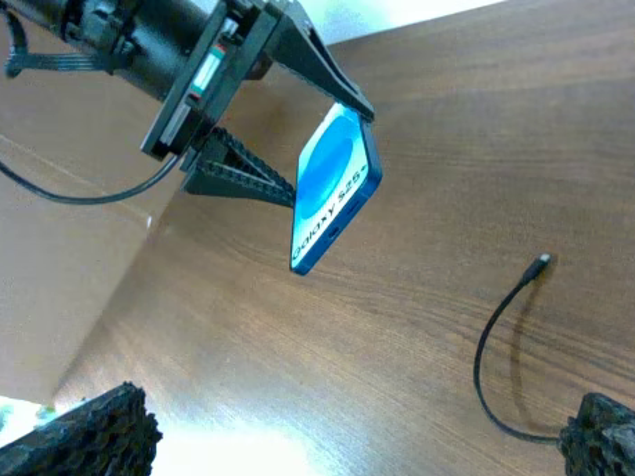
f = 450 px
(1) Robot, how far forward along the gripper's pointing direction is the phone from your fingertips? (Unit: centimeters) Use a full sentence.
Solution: The phone lies ahead of the gripper tips, along the gripper axis, by 18.8 cm.
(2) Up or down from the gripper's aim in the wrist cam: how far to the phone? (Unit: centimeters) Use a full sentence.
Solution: In the wrist camera image, the vertical offset of the phone from the gripper's pointing line is 0.6 cm up.
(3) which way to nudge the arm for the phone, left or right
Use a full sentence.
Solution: Relative to my fingers, the phone is on my left.
